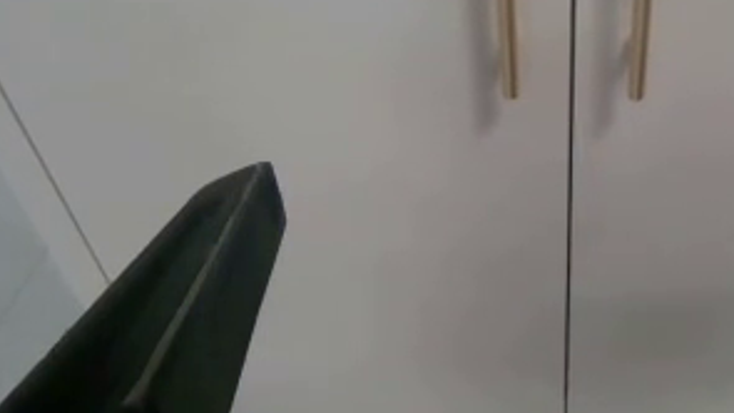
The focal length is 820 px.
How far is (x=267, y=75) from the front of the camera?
21.09 inches

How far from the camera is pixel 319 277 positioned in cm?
66.6

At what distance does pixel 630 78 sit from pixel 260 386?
47.7 cm

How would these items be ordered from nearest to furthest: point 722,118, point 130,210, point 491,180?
point 722,118, point 491,180, point 130,210

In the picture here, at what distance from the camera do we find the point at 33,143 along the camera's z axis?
612 mm

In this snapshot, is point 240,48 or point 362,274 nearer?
point 240,48

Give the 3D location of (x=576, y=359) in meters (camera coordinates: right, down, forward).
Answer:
(0.184, 0.135, 0.699)

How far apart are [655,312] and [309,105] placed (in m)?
0.326

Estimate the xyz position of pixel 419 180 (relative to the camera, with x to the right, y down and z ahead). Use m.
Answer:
(0.038, -0.019, 0.577)

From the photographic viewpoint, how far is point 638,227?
1.897 feet

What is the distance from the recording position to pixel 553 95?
508 mm

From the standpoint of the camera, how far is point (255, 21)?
0.509 metres

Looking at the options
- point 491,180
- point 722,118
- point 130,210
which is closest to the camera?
point 722,118

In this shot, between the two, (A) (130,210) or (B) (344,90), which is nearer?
(B) (344,90)

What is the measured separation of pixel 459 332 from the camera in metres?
0.693

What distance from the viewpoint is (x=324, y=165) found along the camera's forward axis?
1.906 ft

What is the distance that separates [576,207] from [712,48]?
0.515 ft

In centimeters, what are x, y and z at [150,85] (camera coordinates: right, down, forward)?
(-13.5, -7.8, 55.7)

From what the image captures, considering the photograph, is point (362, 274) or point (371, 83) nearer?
point (371, 83)

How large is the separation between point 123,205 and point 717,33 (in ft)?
1.433

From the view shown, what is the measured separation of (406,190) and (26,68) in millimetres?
254

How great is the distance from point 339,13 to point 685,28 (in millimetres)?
205

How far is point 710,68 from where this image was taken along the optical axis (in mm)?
474
